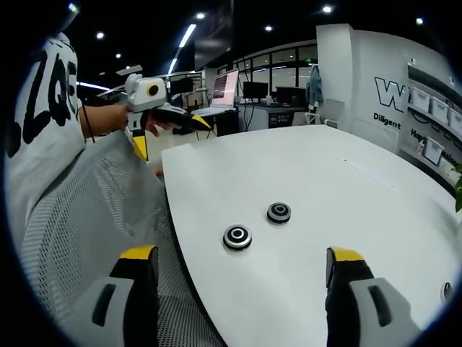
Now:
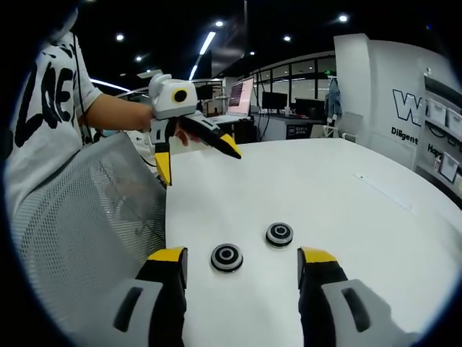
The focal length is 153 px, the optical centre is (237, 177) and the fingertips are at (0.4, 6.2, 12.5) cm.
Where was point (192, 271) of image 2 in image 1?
[206, 253]
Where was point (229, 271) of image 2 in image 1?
[240, 249]
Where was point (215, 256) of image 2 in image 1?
[227, 236]
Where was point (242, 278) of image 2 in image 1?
[253, 255]
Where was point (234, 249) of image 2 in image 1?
[244, 228]
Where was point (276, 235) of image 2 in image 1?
[276, 213]
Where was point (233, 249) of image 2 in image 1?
[243, 228]
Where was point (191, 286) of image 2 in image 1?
[204, 267]
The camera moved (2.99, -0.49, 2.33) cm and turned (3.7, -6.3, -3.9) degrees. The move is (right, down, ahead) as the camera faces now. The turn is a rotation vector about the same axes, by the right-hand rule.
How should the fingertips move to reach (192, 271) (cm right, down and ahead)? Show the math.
Match in image 1: (206, 253)
Lens distortion: too large to triangulate
Estimated depth: about 17.6 cm
Right of the camera: about -6.2 cm
Down from the camera: about 13.0 cm
From the fingertips = (right, down, depth) - fingertips = (-6.2, 13.0, 17.6) - (0.4, 6.2, 12.5) = (-6.6, 6.8, 5.1) cm
Between the fingers? no
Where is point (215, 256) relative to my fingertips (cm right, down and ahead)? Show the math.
Match in image 1: (227, 236)
Lens distortion: small
Corrected for the turn = (227, 236) rotated by (-3.7, 6.3, 3.9) degrees = (239, 247)
Shift in x = 239 - 215 = 24 px
Pixels from centre = 239 - 237 = 2 px
Depth = (focal length * move right - pixels from centre * move ahead) / shift = (153 * 2.99 - 2 * 2.33) / 24 = (457.47 - 4.66) / 24 = 452.81 / 24 = 18.9 cm
Right of the camera: about -3.0 cm
Down from the camera: about 10.9 cm
From the fingertips = (right, down, depth) - fingertips = (-3.0, 10.9, 18.9) - (0.4, 6.2, 12.5) = (-3.4, 4.7, 6.4) cm
Between the fingers? no
